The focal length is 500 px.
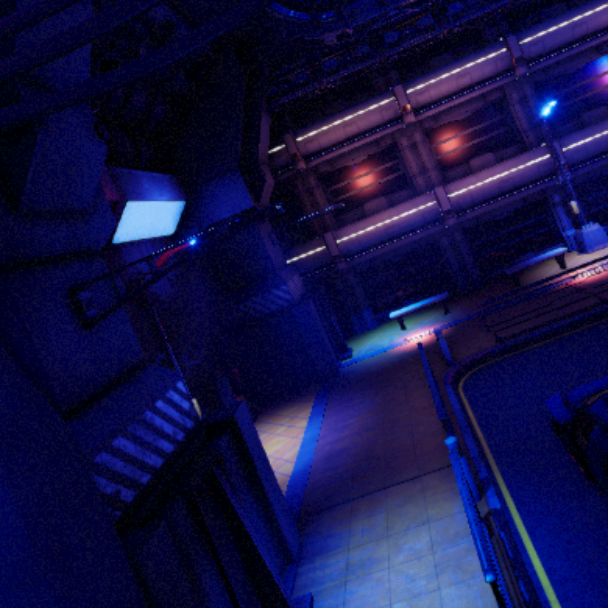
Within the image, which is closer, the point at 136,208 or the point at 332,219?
the point at 136,208

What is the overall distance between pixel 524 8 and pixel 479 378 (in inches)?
644

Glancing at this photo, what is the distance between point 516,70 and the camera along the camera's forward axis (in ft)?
61.8

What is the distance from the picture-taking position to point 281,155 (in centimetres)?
2083

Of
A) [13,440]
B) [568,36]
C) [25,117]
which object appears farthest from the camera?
[568,36]

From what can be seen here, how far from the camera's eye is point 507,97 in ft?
64.6

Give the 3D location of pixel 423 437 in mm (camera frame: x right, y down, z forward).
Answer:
(2658, 2831, 11427)

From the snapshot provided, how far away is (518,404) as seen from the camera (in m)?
11.3

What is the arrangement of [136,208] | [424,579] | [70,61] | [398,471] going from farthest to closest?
[136,208] → [398,471] → [424,579] → [70,61]

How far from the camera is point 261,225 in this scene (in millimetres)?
19074

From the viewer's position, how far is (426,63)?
20314mm

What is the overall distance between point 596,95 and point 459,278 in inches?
385

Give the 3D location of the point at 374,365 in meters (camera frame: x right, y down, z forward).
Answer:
(2.49, 1.98, 17.55)

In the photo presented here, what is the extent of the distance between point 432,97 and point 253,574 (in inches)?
717

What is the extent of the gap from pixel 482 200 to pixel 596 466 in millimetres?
15720

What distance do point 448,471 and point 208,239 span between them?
21.0 feet

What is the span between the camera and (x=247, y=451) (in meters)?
8.91

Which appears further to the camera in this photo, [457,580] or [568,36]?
[568,36]

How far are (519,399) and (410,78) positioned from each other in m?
14.9

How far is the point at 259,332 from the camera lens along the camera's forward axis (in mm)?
18495

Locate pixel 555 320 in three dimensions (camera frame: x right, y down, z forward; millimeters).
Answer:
(7278, 401, 14242)

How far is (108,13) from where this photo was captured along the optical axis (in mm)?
2749
